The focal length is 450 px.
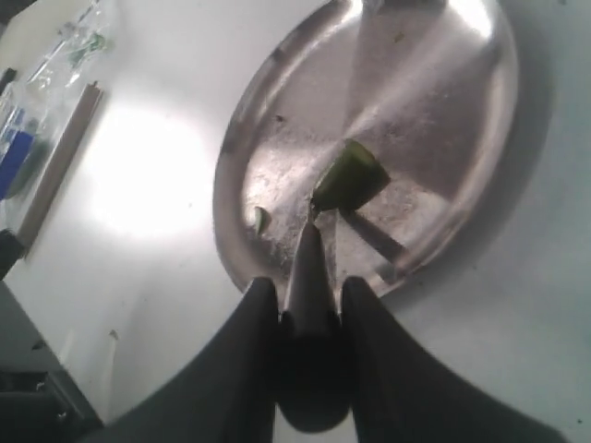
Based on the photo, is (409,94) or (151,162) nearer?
(409,94)

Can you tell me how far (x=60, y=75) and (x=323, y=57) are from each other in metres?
0.673

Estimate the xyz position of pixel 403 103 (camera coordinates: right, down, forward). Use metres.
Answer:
(0.074, -0.066, 0.309)

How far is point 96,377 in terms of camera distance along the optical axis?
44.2 centimetres

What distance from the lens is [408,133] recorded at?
29.7 centimetres

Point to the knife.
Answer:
(308, 262)

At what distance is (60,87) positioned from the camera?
83.7 cm

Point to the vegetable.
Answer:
(351,176)

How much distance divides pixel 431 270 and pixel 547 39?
15.1 cm

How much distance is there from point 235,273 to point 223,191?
85 millimetres

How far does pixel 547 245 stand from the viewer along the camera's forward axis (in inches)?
8.81

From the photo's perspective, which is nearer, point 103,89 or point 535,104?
point 535,104

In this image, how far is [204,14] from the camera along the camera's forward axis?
595mm

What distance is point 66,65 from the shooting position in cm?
87.1

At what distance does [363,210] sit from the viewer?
29.8 centimetres

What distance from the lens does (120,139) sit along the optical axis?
61.7 centimetres

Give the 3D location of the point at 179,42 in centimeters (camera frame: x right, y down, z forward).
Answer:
(-15.4, -21.1, 61.3)

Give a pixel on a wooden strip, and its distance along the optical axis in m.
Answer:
[55, 157], 0.701 m

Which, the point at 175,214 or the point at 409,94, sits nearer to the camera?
the point at 409,94

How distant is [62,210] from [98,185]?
9.3 cm
